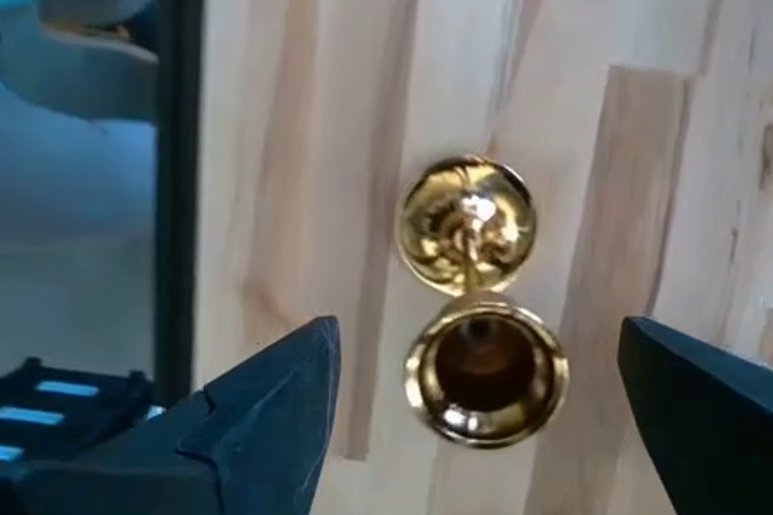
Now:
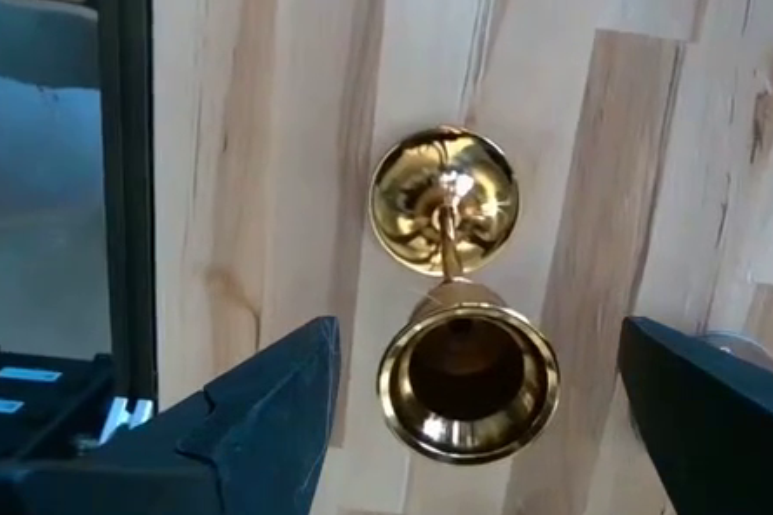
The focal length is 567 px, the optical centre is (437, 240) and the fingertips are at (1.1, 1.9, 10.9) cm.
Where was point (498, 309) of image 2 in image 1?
[512, 308]
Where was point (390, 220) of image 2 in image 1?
[416, 242]
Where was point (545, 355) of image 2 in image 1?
[551, 346]
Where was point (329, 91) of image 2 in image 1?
[362, 122]
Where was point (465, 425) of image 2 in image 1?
[482, 414]
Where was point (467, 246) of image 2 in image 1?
[487, 267]
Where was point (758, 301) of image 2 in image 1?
[770, 326]
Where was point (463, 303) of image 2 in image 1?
[482, 302]
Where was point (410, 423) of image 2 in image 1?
[433, 409]
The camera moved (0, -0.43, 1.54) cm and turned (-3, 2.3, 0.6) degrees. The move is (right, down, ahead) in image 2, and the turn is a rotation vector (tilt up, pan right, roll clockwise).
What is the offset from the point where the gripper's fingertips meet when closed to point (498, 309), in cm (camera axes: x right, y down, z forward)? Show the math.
In image 1: (512, 308)
Lens distortion: small
Corrected for the turn = (512, 308) rotated by (3, -2.3, -0.6) degrees = (489, 277)
Parallax in y = 277 - 309 = -32 px
Pixels from centre = 277 - 240 = 37 px
Depth = (focal length * move down - pixels from centre * move ahead) / parallax = (567 * (-0.43) - 37 * 1.54) / (-32) = (-243.81 - 56.98) / (-32) = -300.79 / (-32) = 9.4 cm
Right of the camera = (x - centre x) * depth / focal length = (498 - 437) * 9.4 / 567 = 1.0 cm
Down from the camera = (y - centre y) * depth / focal length = (309 - 240) * 9.4 / 567 = 1.1 cm
Offset = (right, down, depth) - fingertips = (1.0, 1.1, 9.4) - (1.1, 1.9, 10.9) = (-0.1, -0.8, -1.5) cm
Would closing now pinch that exact spot? maybe
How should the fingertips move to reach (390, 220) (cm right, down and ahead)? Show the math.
In image 1: (416, 242)
Lens distortion: small
Corrected for the turn = (416, 242) rotated by (3, -2.3, -0.6) degrees = (393, 213)
Parallax in y = 213 - 220 = -7 px, too small to triangulate
Estimated depth ≈ 24.8 cm
Right of the camera = (x - centre x) * depth / focal length = (390 - 437) * 24.8 / 567 = -2.1 cm
Down from the camera = (y - centre y) * depth / focal length = (220 - 240) * 24.8 / 567 = -0.9 cm
Offset = (right, down, depth) - fingertips = (-2.1, -0.9, 24.8) - (1.1, 1.9, 10.9) = (-3.2, -2.8, 13.9) cm
Would closing now pinch that exact spot? no
